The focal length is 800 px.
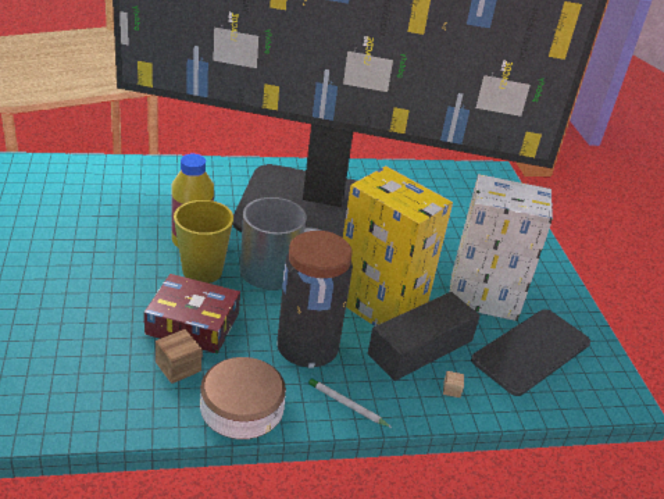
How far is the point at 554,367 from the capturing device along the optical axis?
3.007ft

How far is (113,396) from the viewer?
819 millimetres

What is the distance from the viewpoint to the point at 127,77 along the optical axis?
3.411 ft

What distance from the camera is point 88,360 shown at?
0.853 m

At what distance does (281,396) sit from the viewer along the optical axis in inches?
31.50

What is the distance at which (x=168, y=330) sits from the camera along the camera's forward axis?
879mm

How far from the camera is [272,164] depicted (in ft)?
3.887

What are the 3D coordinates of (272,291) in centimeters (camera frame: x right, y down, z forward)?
(-7.2, 5.1, 97.6)

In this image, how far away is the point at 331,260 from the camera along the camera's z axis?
2.640 ft

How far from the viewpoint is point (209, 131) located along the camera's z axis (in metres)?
2.918

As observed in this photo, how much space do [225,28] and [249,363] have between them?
1.369 feet

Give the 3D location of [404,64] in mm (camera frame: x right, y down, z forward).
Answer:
(88, -224, 967)

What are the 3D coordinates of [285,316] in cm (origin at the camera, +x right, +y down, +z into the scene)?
(-4.9, 7.0, 85.0)

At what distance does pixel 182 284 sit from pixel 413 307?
0.873ft

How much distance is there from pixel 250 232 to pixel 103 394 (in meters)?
0.246
